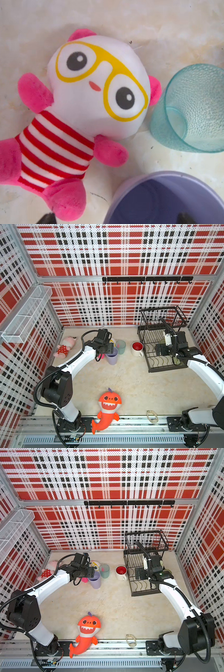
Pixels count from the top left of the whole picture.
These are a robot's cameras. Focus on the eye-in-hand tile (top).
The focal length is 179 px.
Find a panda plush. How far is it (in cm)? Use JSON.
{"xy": [78, 103], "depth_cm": 17.0}
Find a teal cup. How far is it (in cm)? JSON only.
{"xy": [202, 108], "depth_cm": 21.6}
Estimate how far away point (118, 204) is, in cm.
22.7
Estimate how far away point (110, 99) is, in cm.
17.4
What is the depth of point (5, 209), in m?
0.221
